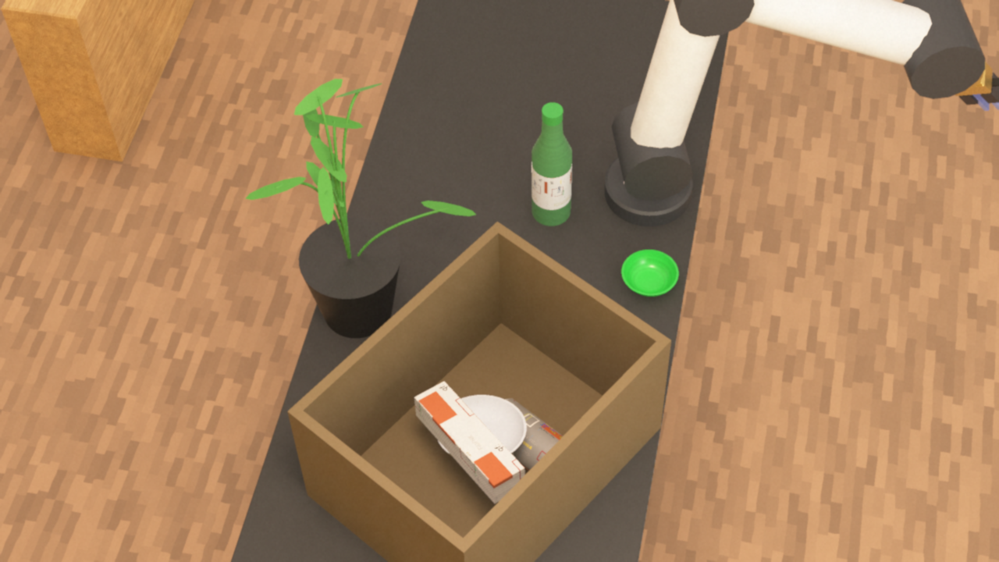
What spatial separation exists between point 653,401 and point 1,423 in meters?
1.472

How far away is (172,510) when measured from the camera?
2.949 meters

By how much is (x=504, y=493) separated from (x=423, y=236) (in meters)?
0.546

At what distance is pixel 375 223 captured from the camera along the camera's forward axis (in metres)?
2.313

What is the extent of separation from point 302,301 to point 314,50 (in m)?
0.696

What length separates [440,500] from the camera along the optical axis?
2191mm

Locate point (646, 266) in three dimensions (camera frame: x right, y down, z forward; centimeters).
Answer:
(22.1, -2.2, 241.3)

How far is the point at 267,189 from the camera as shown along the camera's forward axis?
6.806 feet

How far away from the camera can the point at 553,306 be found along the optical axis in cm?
221.2

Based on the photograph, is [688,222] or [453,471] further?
[688,222]

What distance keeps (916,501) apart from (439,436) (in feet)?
3.881

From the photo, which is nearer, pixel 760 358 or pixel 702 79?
pixel 702 79

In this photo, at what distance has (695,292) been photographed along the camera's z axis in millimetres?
3216

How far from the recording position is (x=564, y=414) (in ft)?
7.438

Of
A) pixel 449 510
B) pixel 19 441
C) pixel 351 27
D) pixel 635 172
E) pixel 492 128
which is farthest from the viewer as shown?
pixel 351 27

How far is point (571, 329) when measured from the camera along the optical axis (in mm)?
2220

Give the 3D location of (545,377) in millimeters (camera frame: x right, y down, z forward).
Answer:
(65, 138, 2304)
